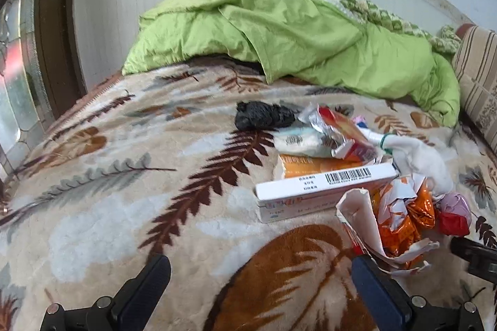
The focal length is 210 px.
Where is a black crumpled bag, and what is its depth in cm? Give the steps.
Pixel: (262, 117)
Edge pixels: (264, 102), (265, 130)
Size in the image = √((265 - 264)² + (130 - 102)²) = 28 px
True size ≈ 3.7 cm
Distance from the camera = focal length · true size / size in the image = 210 · 3.7 / 28 = 27.8 cm
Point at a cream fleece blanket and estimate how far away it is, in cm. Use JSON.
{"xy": [130, 233], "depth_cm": 15.5}
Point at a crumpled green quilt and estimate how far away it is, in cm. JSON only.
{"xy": [297, 32], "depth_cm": 38.3}
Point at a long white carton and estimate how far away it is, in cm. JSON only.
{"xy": [317, 187], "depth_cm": 14.0}
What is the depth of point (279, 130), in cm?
28.6
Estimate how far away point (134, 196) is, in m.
0.185
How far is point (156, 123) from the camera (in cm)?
28.3
